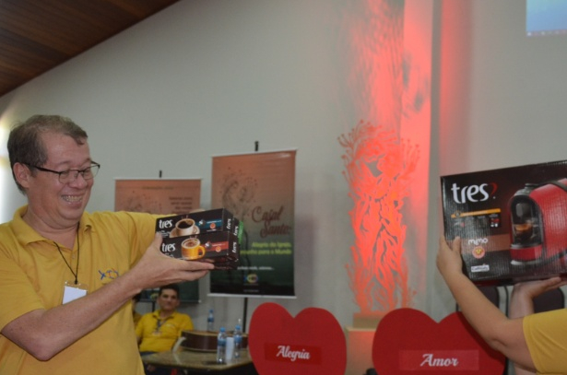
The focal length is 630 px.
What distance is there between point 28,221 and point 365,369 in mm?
4174

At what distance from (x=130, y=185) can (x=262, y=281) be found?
80.6 inches

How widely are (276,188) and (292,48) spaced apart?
1.68m

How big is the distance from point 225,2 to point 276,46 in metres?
0.94

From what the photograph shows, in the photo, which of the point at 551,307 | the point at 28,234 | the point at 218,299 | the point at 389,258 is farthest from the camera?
the point at 218,299

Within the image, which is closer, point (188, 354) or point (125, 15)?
point (188, 354)

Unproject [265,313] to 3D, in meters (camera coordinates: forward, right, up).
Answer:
(2.43, -0.07, -0.49)

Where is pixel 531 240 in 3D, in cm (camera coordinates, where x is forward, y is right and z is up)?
(171, 69, -15)

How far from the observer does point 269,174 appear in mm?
6253

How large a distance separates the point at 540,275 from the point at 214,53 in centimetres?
625

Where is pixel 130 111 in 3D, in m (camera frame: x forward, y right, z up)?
(8.04, -1.90, 0.95)

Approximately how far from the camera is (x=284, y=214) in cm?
614

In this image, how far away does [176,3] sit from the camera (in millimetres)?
7838

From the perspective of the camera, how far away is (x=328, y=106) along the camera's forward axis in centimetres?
656

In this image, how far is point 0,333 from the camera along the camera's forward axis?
1.42 m

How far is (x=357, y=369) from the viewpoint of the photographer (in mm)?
5343

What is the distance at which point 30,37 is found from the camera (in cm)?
775

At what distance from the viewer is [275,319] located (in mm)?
2414

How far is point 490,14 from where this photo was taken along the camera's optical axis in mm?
5844

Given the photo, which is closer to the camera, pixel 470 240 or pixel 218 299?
pixel 470 240

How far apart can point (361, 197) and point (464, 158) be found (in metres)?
1.02

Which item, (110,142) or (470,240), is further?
(110,142)

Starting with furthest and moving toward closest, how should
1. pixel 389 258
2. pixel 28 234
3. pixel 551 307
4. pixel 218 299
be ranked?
pixel 218 299 → pixel 389 258 → pixel 551 307 → pixel 28 234
